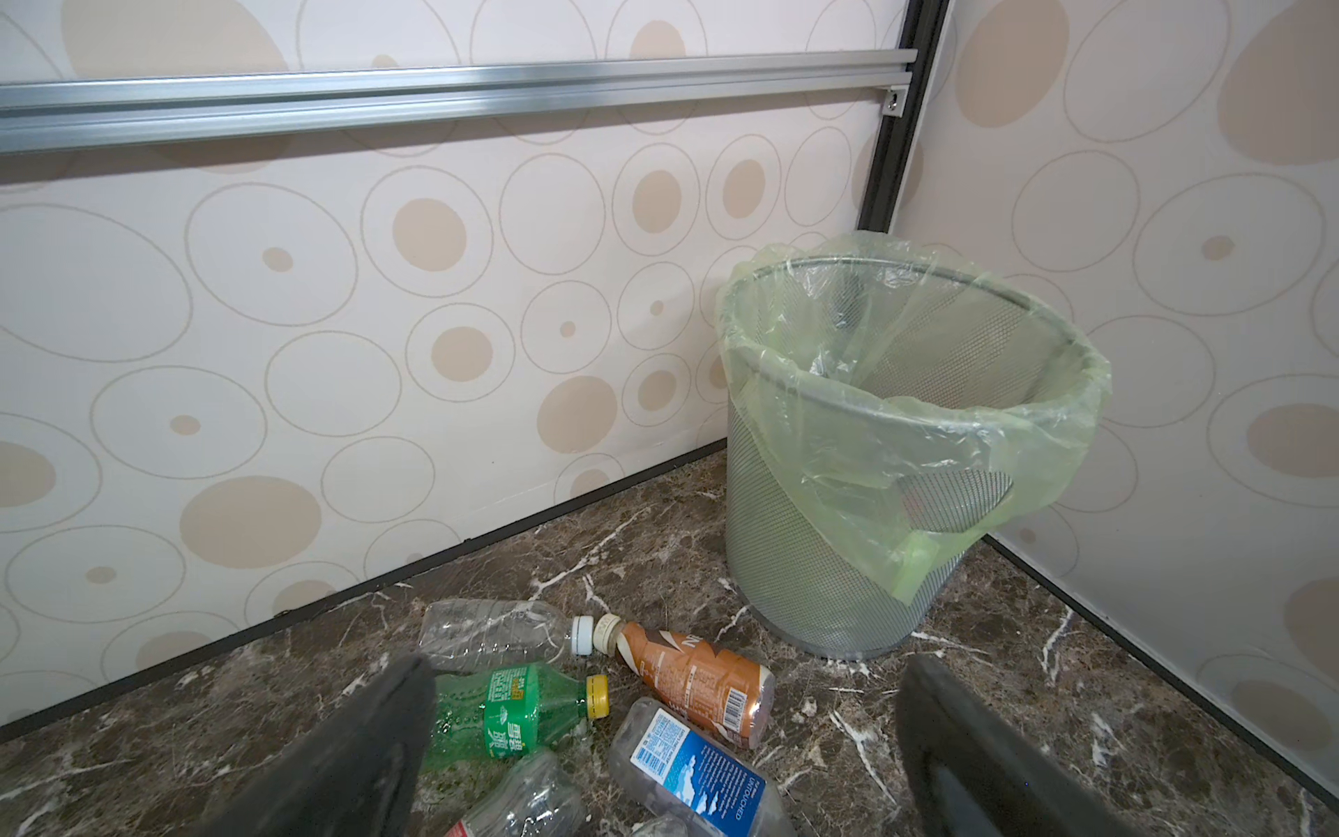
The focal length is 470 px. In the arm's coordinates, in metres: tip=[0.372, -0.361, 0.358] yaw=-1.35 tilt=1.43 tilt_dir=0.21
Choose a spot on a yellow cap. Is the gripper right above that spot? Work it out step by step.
Yellow cap: pixel (597, 684)
Going straight down, the gripper lands: below the picture
Offset right in the picture ~ -0.044 m
Offset up in the picture ~ 0.155 m
Picture right, in the arm's axes = (cos(yaw), sin(yaw)) = (cos(-1.35), sin(-1.35)) = (0.219, -0.976)
Picture up, in the arm's axes = (-sin(yaw), cos(yaw)) = (0.976, 0.219)
Move = offset right * picture right + offset up * picture up = -0.044 * (0.219, -0.976) + 0.155 * (0.976, 0.219) = (0.142, 0.077) m
New position = tip + move = (0.372, -0.361) + (0.142, 0.077) = (0.514, -0.284) m
Length of the move = sqrt(0.142**2 + 0.077**2) = 0.162 m
Lined up (within 0.02 m)? 0.162 >= 0.02, so no
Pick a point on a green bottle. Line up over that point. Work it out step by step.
Green bottle: pixel (509, 710)
Going straight down, the gripper lands: below the picture
Offset right in the picture ~ -0.109 m
Offset up in the picture ~ 0.131 m
Picture right, in the arm's axes = (cos(yaw), sin(yaw)) = (cos(-1.35), sin(-1.35)) = (0.219, -0.976)
Picture up, in the arm's axes = (-sin(yaw), cos(yaw)) = (0.976, 0.219)
Move = offset right * picture right + offset up * picture up = -0.109 * (0.219, -0.976) + 0.131 * (0.976, 0.219) = (0.104, 0.135) m
New position = tip + move = (0.372, -0.361) + (0.104, 0.135) = (0.476, -0.226) m
Length of the move = sqrt(0.104**2 + 0.135**2) = 0.170 m
Lined up to begin with (within 0.02 m)? 0.170 >= 0.02, so no
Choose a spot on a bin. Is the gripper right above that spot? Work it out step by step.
Bin: pixel (881, 411)
Going straight down, the gripper lands: below the picture
Offset right in the picture ~ 0.124 m
Offset up in the picture ~ 0.164 m
Picture right, in the arm's axes = (cos(yaw), sin(yaw)) = (cos(-1.35), sin(-1.35)) = (0.219, -0.976)
Picture up, in the arm's axes = (-sin(yaw), cos(yaw)) = (0.976, 0.219)
Move = offset right * picture right + offset up * picture up = 0.124 * (0.219, -0.976) + 0.164 * (0.976, 0.219) = (0.187, -0.085) m
New position = tip + move = (0.372, -0.361) + (0.187, -0.085) = (0.559, -0.446) m
Length of the move = sqrt(0.187**2 + (-0.085)**2) = 0.205 m
Lined up (within 0.02 m)? 0.205 >= 0.02, so no
